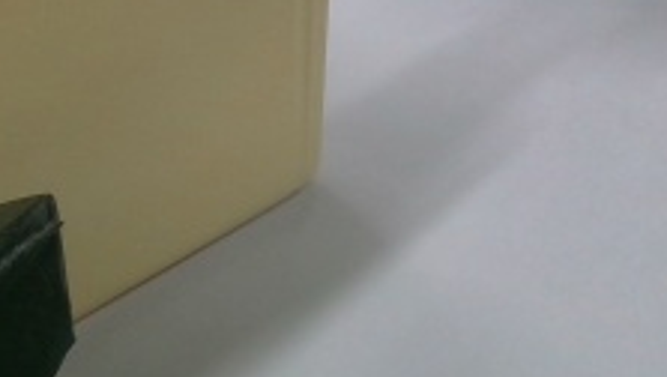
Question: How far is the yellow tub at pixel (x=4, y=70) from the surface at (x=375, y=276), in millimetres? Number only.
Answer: 140

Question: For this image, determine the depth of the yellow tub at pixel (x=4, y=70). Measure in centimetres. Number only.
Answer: 15.6

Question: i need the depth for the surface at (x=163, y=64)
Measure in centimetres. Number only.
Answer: 19.3

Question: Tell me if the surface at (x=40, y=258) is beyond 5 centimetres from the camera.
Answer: yep

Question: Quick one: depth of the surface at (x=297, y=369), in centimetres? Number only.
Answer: 20.4

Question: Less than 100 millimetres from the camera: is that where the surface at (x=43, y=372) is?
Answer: yep

